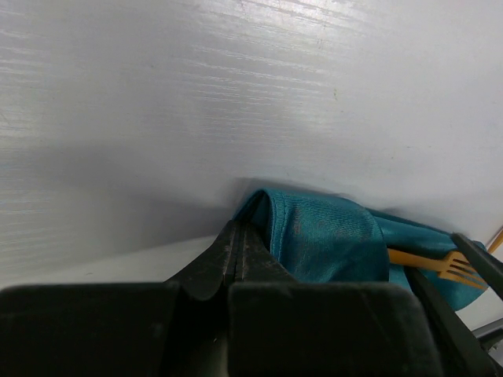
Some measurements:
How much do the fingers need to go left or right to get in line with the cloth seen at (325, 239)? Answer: Right: 4.2 cm
